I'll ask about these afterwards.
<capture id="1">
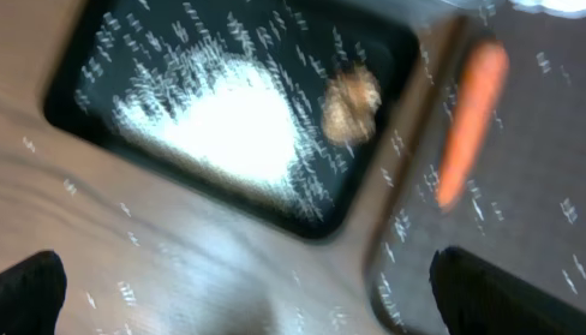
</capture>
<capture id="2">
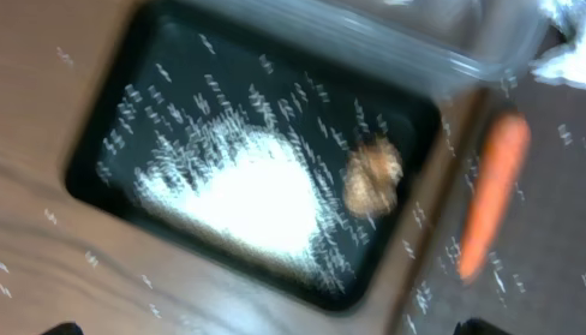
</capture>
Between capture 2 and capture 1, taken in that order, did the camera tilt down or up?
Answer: Down.
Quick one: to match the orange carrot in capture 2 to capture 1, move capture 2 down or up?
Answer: Up.
